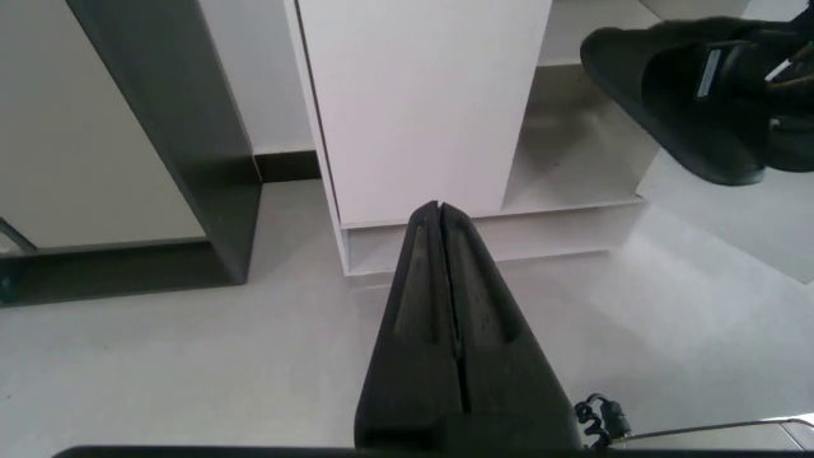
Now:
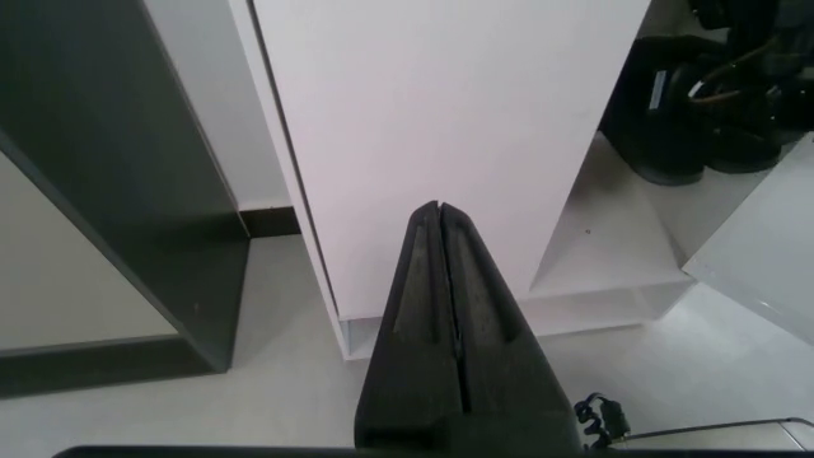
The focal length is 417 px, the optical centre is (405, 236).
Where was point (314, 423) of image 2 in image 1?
[319, 325]
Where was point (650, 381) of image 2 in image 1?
[612, 296]
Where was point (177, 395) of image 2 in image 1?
[201, 304]
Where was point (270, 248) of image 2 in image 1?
[280, 192]
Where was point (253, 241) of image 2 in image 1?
[265, 185]
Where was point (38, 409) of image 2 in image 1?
[85, 313]
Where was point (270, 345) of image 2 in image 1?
[281, 266]
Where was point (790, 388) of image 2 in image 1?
[733, 303]
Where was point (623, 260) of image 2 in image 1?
[585, 185]
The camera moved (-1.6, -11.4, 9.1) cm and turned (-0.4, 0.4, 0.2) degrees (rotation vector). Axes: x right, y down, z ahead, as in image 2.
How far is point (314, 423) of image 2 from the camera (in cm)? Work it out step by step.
In image 1: (319, 325)
Lens distortion: small
With the camera's turn undone = (319, 325) rotated by (0.4, -0.4, -0.2) degrees = (316, 322)
Parallax in y = 322 - 423 = -101 px
Pixels from centre = 322 - 236 = 86 px
Depth = (focal length × move down - pixels from centre × move ahead) / parallax = (417 × (-11.4) - 86 × 9.1) / (-101) = (-4753.8 - 782.6) / (-101) = -5536.4 / (-101) = 54.8 cm
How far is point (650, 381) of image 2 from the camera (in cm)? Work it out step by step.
In image 1: (612, 296)
Lens distortion: small
With the camera's turn undone = (612, 296) rotated by (0.4, -0.4, -0.2) degrees = (608, 292)
Parallax in y = 292 - 381 = -89 px
Pixels from centre = 292 - 236 = 56 px
Depth = (focal length × move down - pixels from centre × move ahead) / parallax = (417 × (-11.4) - 56 × 9.1) / (-89) = (-4753.8 - 509.6) / (-89) = -5263.4 / (-89) = 59.1 cm
